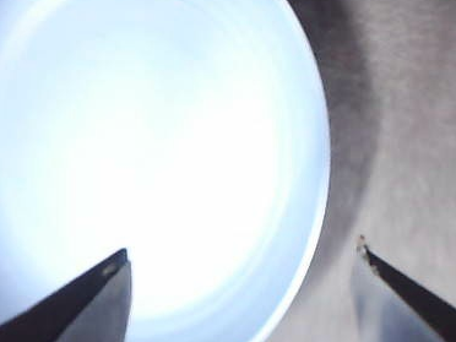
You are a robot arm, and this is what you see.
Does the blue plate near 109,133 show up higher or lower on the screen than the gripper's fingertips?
higher
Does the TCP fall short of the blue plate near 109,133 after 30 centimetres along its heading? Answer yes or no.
no
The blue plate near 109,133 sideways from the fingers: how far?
0.059 metres to the left
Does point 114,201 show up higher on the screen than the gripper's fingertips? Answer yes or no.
yes
